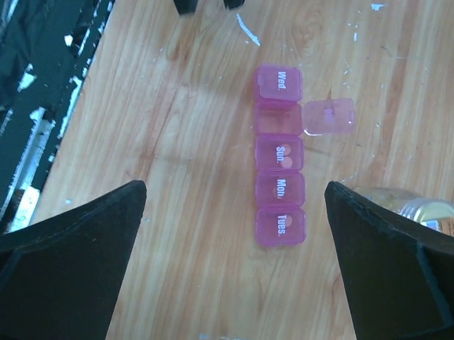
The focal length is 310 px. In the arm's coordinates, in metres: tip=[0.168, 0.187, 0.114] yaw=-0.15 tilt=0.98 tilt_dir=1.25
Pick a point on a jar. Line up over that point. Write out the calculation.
Jar: at (439, 214)
Going straight down, the gripper lands at: (208, 184)
Gap right in the picture ≈ 0.129 m
Gap up in the picture ≈ -0.017 m
Picture right, in the arm's axes = (cos(yaw), sin(yaw)) = (cos(-0.15), sin(-0.15)) = (0.989, -0.149)
Picture up, in the arm's axes = (-sin(yaw), cos(yaw)) = (0.149, 0.989)
Move = gap right × picture right + gap up × picture up = 0.129 × (0.989, -0.149) + (-0.017) × (0.149, 0.989) = (0.125, -0.036) m
Goal = tip + move = (0.168, 0.187) + (0.125, -0.036) = (0.293, 0.151) m
Distance to move = √(0.125² + (-0.036)²) = 0.130 m
Lined up before moving (within 0.02 m)? 0.130 ≥ 0.02, so no
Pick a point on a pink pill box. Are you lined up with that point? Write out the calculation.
Pink pill box: at (280, 122)
Going straight down, the gripper lands at: (208, 184)
Gap right in the picture ≈ 0.061 m
Gap up in the picture ≈ 0.054 m
Picture right, in the arm's axes = (cos(yaw), sin(yaw)) = (cos(-0.15), sin(-0.15)) = (0.989, -0.149)
Picture up, in the arm's axes = (-sin(yaw), cos(yaw)) = (0.149, 0.989)
Move = gap right × picture right + gap up × picture up = 0.061 × (0.989, -0.149) + 0.054 × (0.149, 0.989) = (0.068, 0.044) m
Goal = tip + move = (0.168, 0.187) + (0.068, 0.044) = (0.236, 0.231) m
Distance to move = √(0.068² + 0.044²) = 0.081 m
Lined up (within 0.02 m)? 0.081 ≥ 0.02, so no
